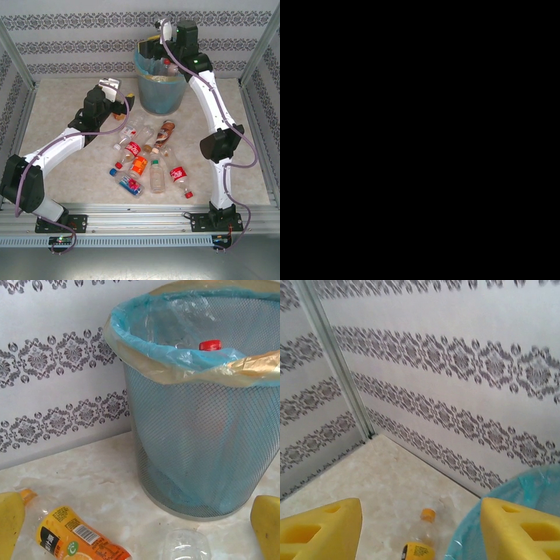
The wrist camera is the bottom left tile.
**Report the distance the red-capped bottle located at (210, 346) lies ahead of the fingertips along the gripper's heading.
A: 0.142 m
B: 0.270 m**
B

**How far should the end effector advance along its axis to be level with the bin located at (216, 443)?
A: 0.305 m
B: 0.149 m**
B

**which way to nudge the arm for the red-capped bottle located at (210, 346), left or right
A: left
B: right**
B

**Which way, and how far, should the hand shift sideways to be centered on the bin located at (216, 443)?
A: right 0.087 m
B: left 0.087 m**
A

